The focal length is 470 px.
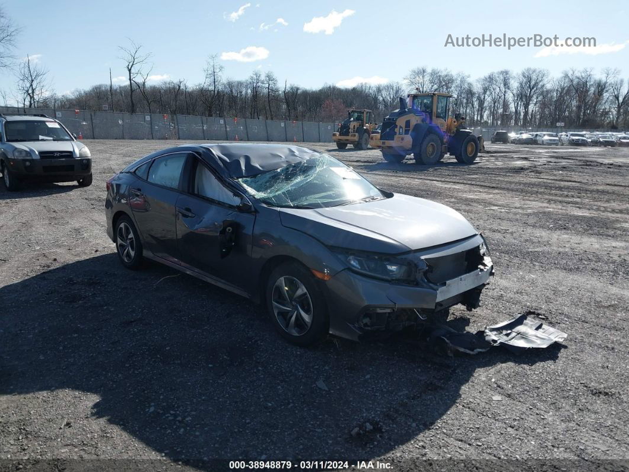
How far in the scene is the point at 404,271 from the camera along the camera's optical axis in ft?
11.4

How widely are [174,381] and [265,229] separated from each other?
1381 mm

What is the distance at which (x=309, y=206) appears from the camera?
4234 mm

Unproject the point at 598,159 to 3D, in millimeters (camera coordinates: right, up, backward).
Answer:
(16600, 4476, -27736)

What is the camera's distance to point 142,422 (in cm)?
295

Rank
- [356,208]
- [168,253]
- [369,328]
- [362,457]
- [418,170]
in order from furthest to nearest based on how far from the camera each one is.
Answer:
[418,170]
[168,253]
[356,208]
[369,328]
[362,457]

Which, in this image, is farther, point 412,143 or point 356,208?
point 412,143

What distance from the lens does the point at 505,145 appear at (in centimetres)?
4928

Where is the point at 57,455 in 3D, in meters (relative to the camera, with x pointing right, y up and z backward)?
(-1.45, -1.23, -2.67)

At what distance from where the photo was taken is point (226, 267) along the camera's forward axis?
4.37 metres

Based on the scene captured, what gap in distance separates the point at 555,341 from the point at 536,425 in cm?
119

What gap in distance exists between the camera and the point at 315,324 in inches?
144

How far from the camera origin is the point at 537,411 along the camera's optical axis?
301 centimetres

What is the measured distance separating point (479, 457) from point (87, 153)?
12715 mm

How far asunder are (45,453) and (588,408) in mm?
3297

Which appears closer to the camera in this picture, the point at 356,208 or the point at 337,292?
the point at 337,292

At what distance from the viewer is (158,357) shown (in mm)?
3777

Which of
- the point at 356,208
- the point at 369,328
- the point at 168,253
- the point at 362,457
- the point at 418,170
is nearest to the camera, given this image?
the point at 362,457

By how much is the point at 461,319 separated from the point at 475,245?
2.60ft

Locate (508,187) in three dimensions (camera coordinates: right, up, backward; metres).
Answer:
(5.84, 1.45, -14.29)

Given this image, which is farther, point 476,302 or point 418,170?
point 418,170

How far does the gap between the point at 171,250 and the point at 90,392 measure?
1.99 m

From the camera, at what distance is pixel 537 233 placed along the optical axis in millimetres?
8110
